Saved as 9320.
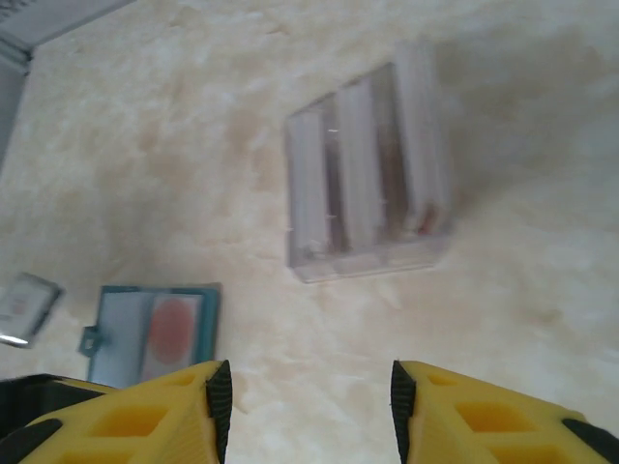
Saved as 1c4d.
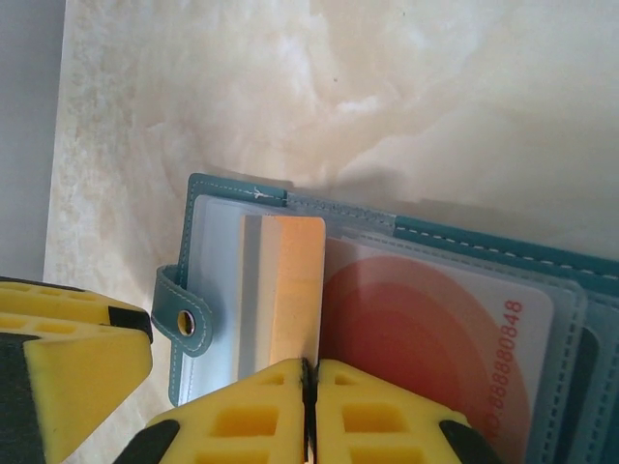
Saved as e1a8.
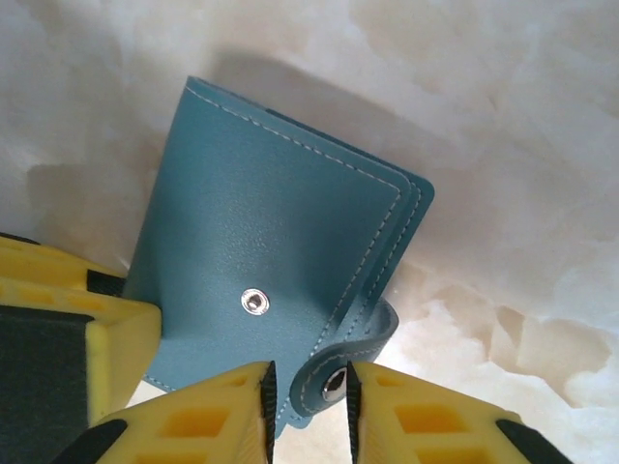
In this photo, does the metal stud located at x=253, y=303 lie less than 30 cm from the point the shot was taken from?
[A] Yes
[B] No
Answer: [A]
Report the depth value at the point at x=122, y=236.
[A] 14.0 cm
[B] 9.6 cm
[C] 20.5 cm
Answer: [A]
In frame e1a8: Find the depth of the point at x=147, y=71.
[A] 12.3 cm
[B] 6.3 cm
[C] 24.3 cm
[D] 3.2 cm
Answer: [A]
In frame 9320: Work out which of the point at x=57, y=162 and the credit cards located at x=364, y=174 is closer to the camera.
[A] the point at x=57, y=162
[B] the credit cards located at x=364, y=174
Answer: [B]
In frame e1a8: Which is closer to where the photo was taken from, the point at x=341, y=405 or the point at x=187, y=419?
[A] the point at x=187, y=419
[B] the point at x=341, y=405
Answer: [A]
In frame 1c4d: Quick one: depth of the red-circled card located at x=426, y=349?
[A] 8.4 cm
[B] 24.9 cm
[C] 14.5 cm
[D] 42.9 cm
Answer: [A]
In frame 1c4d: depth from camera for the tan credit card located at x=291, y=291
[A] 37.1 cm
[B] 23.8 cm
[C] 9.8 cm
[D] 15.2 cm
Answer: [C]
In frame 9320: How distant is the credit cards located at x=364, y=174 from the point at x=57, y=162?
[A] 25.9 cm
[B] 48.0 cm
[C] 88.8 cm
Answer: [B]
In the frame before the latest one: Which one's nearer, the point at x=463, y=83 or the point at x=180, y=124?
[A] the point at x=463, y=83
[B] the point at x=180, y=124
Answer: [A]
